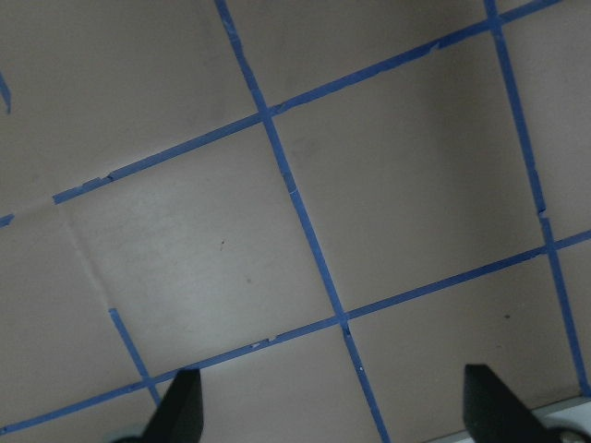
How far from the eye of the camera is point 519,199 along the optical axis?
0.449m

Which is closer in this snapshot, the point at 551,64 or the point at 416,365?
the point at 551,64

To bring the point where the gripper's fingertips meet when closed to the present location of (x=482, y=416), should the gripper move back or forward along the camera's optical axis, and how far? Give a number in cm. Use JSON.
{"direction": "back", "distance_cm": 3.1}

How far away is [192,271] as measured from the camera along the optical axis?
0.482 metres

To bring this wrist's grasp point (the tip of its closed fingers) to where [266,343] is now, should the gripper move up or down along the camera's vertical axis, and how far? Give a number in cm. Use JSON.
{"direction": "down", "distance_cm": 8.5}

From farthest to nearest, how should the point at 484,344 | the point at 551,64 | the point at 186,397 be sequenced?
the point at 484,344 → the point at 551,64 → the point at 186,397

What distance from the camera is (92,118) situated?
44.5cm

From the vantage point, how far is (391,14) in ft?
1.347

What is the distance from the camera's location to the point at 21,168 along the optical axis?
0.460 meters

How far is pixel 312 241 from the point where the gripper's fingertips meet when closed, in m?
0.310

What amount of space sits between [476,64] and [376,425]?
42.2 centimetres

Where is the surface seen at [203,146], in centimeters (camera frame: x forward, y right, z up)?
(44.8, -9.8, 7.9)

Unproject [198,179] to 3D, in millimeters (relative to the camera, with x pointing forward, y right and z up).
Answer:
(456, -106, 45)

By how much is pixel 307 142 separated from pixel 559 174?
262 millimetres

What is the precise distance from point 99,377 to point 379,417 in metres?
0.342

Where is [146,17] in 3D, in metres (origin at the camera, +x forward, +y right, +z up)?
(0.419, -0.148, 0.199)

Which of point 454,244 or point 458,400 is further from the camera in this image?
point 458,400

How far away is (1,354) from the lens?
0.517m

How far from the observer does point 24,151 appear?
45.6cm

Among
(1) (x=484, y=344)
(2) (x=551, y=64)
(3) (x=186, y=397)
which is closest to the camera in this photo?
(3) (x=186, y=397)

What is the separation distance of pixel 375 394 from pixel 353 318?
10.2 centimetres

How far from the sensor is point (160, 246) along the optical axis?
0.476 m

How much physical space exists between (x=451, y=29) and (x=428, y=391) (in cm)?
39.9

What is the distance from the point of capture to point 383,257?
470 millimetres

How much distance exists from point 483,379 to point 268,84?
0.363 m

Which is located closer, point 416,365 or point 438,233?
point 438,233

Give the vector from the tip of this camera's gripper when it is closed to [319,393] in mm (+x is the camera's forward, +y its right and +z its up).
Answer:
(354, 15, -148)
